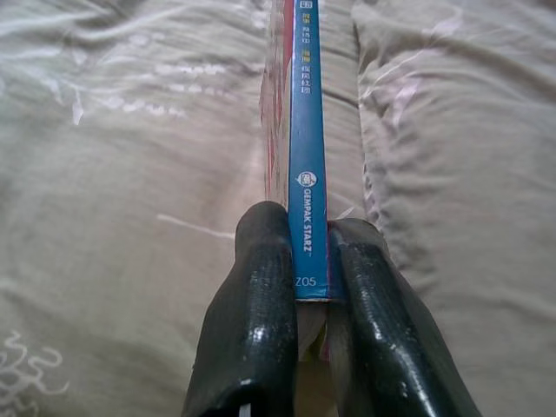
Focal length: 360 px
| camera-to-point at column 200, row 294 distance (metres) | 0.204 |
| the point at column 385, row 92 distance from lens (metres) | 0.301 |
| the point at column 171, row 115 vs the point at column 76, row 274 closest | point at column 76, row 274 |
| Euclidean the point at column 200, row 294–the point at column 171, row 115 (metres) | 0.150 |
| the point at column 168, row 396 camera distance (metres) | 0.184 |
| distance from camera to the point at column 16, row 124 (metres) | 0.242 |
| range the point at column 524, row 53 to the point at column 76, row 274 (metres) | 0.344 |
